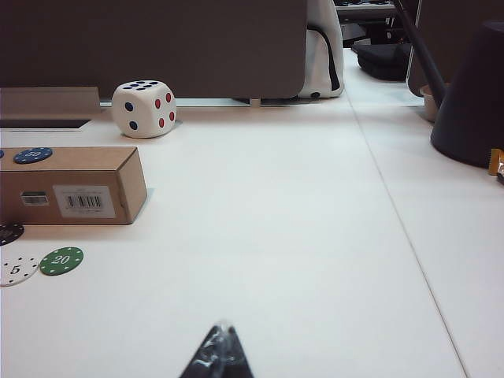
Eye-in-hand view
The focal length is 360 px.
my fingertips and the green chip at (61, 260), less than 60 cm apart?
Yep

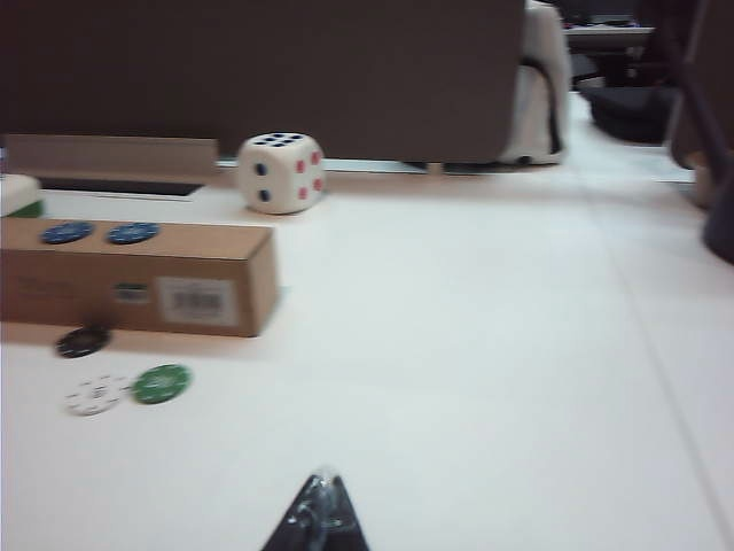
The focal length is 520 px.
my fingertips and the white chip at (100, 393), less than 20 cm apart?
Nope

